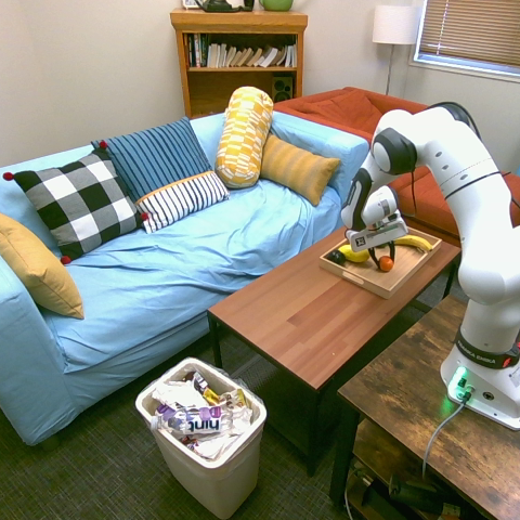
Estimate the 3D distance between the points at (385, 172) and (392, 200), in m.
0.19
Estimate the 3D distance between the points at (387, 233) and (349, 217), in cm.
22.7
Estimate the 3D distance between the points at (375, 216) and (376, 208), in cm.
2.2
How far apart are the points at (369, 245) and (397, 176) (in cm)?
38.6
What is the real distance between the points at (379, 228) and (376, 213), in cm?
16.0
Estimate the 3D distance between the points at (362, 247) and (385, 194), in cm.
24.2
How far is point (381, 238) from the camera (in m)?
1.45
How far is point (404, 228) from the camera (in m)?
1.43
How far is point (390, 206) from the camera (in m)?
1.28
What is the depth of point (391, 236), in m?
1.45
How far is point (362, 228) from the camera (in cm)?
127.3
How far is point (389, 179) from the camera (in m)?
1.12
